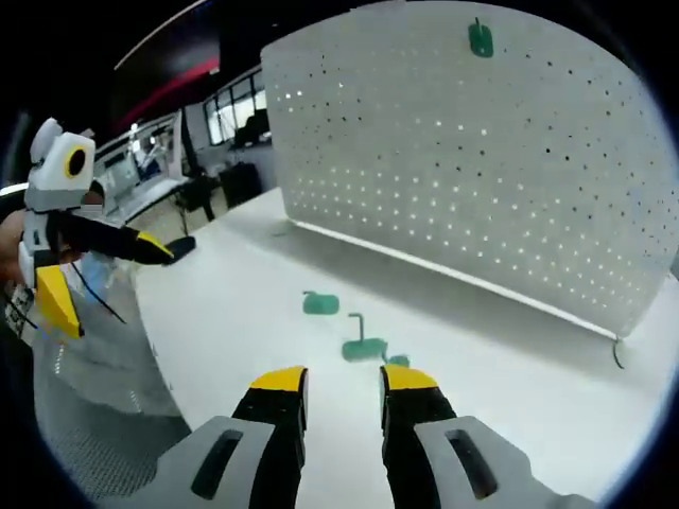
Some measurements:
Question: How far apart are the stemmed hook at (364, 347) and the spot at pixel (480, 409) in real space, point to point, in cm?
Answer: They're about 14.0 centimeters apart.

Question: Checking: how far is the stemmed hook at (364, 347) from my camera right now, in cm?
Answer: Approximately 22.0 centimeters.

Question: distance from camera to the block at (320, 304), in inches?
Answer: Close to 10.5 inches.

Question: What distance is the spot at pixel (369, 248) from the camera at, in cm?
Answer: Around 37.0 centimeters.

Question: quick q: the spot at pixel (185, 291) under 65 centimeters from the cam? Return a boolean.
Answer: True

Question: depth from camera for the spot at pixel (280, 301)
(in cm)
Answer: 28.9 centimeters.

